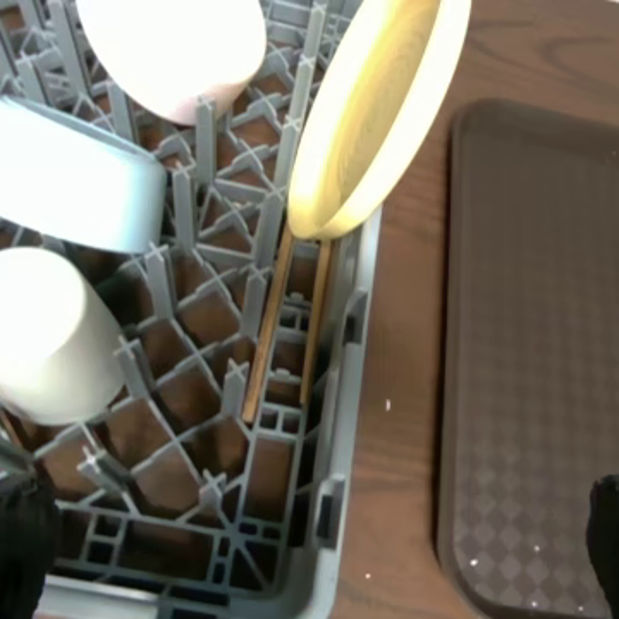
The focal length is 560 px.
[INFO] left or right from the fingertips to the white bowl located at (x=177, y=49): left
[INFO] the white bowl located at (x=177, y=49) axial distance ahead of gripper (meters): 0.273
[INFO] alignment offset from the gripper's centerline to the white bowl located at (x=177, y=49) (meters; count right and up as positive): (-0.078, 0.067)
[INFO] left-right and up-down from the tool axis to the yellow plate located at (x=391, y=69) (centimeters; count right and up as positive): (4.6, 5.4)
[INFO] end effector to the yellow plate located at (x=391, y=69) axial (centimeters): 30.6
